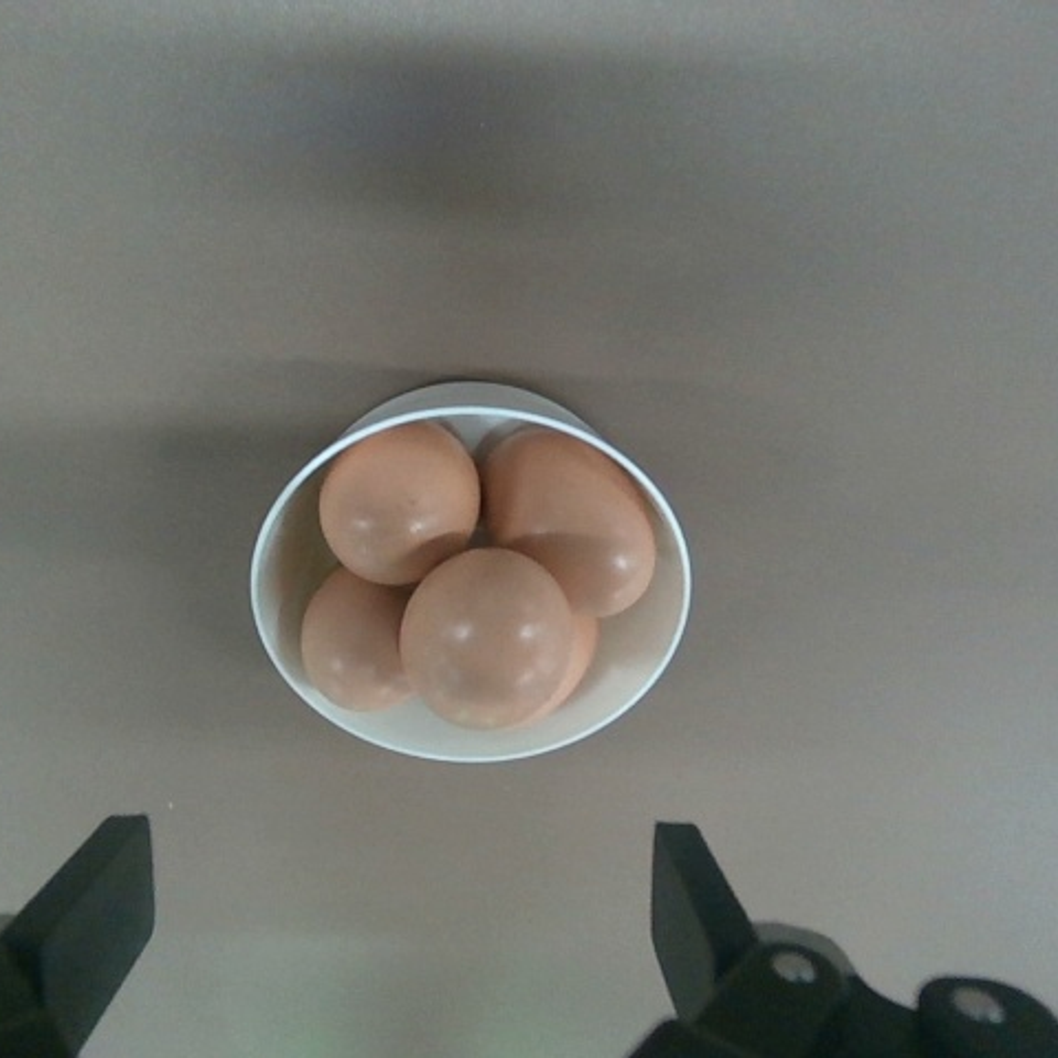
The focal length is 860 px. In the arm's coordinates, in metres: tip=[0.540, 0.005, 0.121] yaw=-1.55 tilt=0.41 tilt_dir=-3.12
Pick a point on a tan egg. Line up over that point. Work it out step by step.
Tan egg: at (400, 501)
Going straight down, the gripper lands at: (418, 669)
Gap right in the picture ≈ -0.003 m
Gap up in the picture ≈ 0.034 m
Picture right, in the arm's axes = (cos(yaw), sin(yaw)) = (cos(-1.55), sin(-1.55)) = (0.021, -1.000)
Picture up, in the arm's axes = (-sin(yaw), cos(yaw)) = (1.000, 0.021)
Move = gap right * picture right + gap up * picture up = -0.003 * (0.021, -1.000) + 0.034 * (1.000, 0.021) = (0.034, 0.004) m
Goal = tip + move = (0.540, 0.005) + (0.034, 0.004) = (0.574, 0.009) m
Length of the move = sqrt(0.034^2 + 0.004^2) = 0.034 m
Lined up to begin with (within 0.02 m)? 0.034 >= 0.02, so no
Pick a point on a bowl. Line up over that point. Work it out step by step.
Bowl: at (640, 640)
Going straight down, the gripper lands at: (418, 669)
Gap right in the picture ≈ 0.064 m
Gap up in the picture ≈ -0.020 m (measured in the arm's xy plane; from this camera angle, the point appears above the landing spot)
Picture right, in the arm's axes = (cos(yaw), sin(yaw)) = (cos(-1.55), sin(-1.55)) = (0.021, -1.000)
Picture up, in the arm's axes = (-sin(yaw), cos(yaw)) = (1.000, 0.021)
Move = gap right * picture right + gap up * picture up = 0.064 * (0.021, -1.000) + (-0.020) * (1.000, 0.021) = (-0.019, -0.064) m
Goal = tip + move = (0.540, 0.005) + (-0.019, -0.064) = (0.521, -0.059) m
Length of the move = sqrt((-0.019)^2 + (-0.064)^2) = 0.067 m
Lined up to begin with (within 0.02 m)? 0.067 >= 0.02, so no
